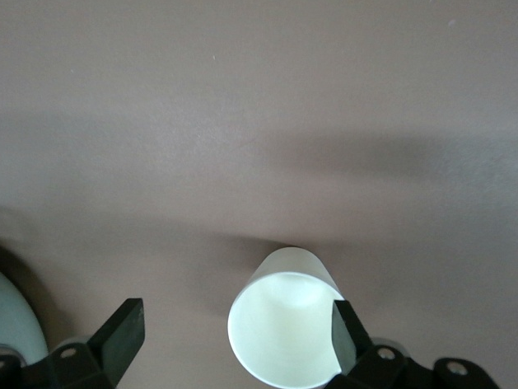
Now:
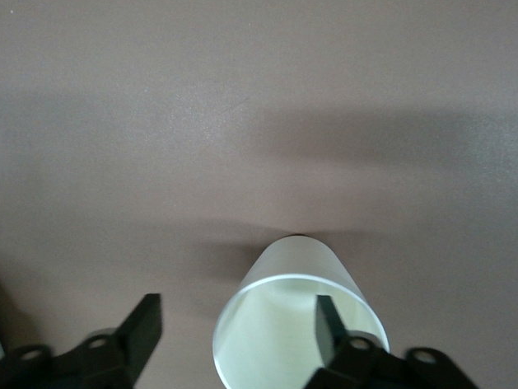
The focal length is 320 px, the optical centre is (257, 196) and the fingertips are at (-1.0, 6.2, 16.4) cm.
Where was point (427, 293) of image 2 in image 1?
[396, 294]
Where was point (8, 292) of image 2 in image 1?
[51, 292]
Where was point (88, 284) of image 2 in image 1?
[118, 283]
